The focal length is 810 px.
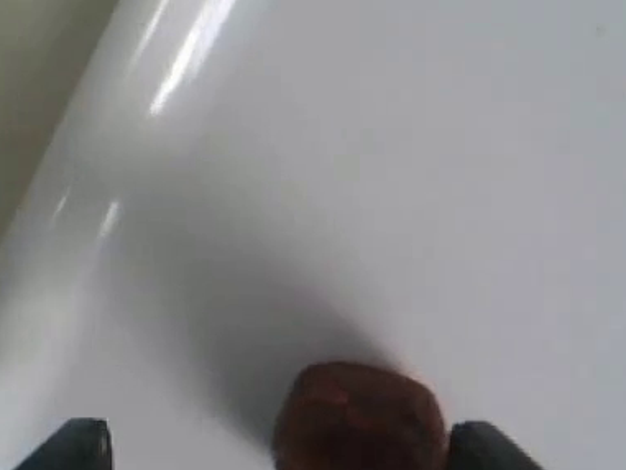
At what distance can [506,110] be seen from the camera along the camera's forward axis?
13.5 centimetres

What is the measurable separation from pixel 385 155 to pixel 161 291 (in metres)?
0.05

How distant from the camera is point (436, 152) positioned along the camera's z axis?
13.7 cm

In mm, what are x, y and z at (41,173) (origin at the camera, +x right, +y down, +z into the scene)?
(-48, -11, 141)

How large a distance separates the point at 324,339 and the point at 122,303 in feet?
0.12

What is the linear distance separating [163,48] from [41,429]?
0.07 m

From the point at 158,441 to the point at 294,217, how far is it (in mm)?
49

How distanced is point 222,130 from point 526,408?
71 mm

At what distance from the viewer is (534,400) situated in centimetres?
13.9

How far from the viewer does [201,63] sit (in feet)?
0.46

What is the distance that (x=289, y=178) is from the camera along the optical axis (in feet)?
0.46

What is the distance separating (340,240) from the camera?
14.1 centimetres

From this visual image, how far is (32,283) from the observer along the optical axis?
143 mm

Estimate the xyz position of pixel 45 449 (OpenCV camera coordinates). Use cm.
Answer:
(-3.4, 2.7, 10.2)

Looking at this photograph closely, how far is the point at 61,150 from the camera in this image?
0.457ft

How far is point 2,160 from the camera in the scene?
0.492ft

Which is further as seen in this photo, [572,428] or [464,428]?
[572,428]

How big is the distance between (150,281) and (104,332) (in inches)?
0.53

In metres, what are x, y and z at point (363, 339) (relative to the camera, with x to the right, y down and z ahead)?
(0.009, 0.018, 0.142)

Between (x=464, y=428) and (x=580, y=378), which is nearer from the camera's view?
(x=464, y=428)
